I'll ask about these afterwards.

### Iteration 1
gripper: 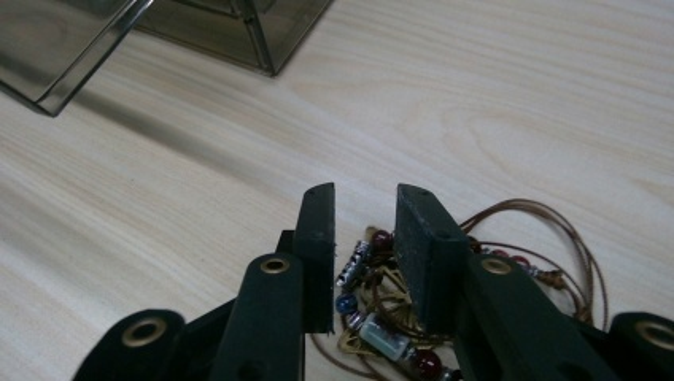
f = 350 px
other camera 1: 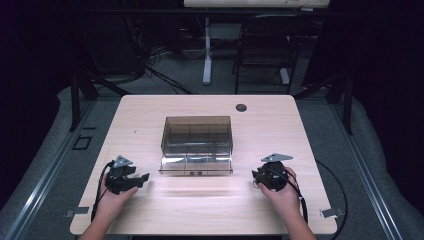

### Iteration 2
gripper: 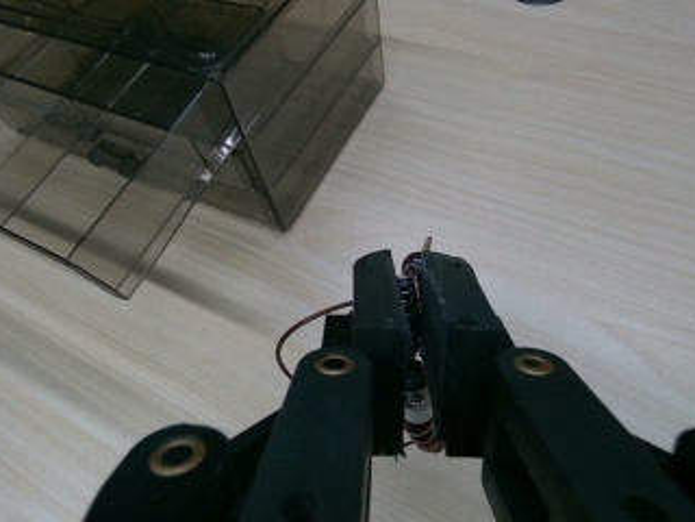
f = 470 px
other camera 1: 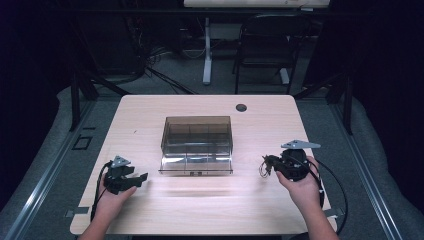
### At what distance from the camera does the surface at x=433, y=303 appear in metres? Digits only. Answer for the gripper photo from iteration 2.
0.086

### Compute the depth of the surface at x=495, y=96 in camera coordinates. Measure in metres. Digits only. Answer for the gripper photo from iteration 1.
0.163

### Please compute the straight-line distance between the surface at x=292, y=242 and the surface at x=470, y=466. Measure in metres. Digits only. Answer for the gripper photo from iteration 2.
0.143

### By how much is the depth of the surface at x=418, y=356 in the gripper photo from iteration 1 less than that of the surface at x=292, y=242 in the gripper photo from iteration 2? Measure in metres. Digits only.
0.152

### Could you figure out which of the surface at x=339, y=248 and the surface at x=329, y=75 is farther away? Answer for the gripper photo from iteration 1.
surface at x=329, y=75

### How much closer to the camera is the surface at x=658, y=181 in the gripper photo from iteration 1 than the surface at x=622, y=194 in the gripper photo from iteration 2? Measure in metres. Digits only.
0.110

